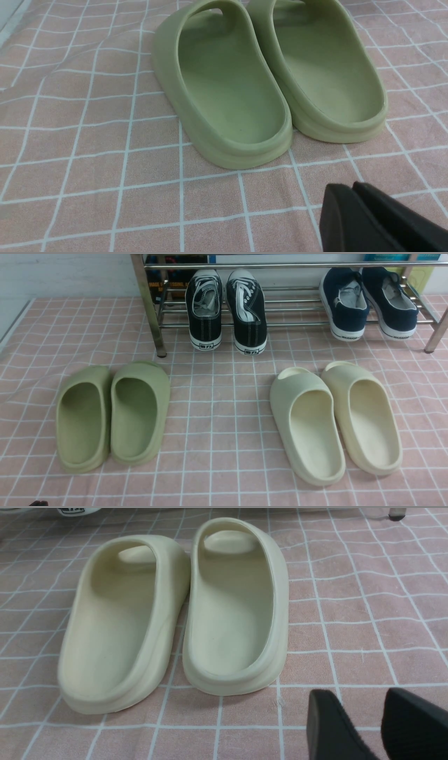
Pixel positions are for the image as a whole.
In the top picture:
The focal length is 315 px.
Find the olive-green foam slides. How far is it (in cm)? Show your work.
Location: (269, 76)
Edge pixels: (173, 107), (267, 66)
Size in the image = √((267 - 173)² + (107 - 66)²) = 103 px
Physical size ≈ 9.8 cm
Depth = focal length × physical size / size in the image = 315 × 9.8 / 103 = 30.0 cm
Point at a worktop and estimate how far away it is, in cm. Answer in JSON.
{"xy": [87, 175], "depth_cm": 26.5}
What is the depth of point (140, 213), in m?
0.24
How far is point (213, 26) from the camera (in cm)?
38.9
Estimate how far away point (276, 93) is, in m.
0.28
